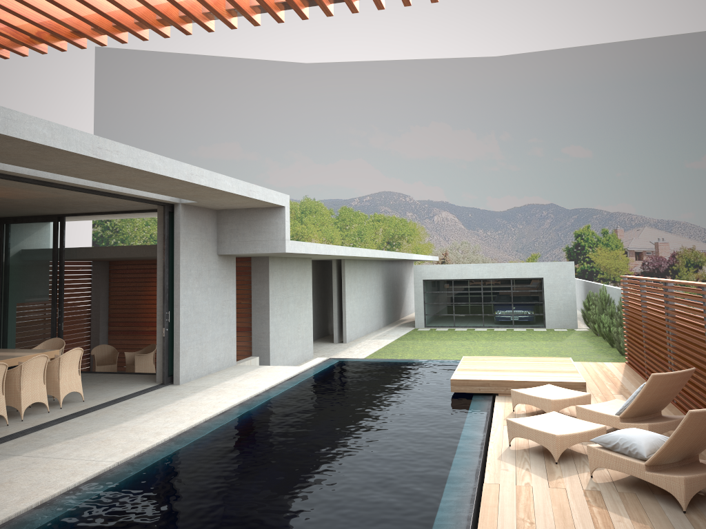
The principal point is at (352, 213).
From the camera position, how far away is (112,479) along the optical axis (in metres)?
5.97

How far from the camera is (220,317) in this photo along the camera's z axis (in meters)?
12.5

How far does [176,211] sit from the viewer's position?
11.2 metres

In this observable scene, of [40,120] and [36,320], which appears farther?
[36,320]

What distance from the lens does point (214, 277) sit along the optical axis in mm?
12315

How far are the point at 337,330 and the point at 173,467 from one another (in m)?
15.6

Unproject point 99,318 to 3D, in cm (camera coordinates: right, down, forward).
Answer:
(-672, 279, 1616)

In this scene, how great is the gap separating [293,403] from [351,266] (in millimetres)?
13604

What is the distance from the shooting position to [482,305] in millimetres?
26424

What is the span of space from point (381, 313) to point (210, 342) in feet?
52.7

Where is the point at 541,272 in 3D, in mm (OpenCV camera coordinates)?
(7990, 2503, 25817)

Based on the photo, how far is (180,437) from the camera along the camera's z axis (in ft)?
24.4

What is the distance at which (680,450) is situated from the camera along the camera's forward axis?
5.14 metres

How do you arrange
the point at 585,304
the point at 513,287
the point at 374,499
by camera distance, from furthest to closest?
1. the point at 513,287
2. the point at 585,304
3. the point at 374,499

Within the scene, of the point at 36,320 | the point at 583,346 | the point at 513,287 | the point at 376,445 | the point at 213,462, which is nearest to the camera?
the point at 213,462

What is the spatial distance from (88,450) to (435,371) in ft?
21.8

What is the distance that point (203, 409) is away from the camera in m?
8.90

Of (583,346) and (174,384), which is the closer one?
(174,384)

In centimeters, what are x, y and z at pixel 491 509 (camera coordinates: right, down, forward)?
(114, 244, 502)

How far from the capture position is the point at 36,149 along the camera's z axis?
6.15 metres

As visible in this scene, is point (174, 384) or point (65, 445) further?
point (174, 384)

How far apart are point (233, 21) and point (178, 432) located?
638cm

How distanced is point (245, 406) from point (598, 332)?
15.4 metres
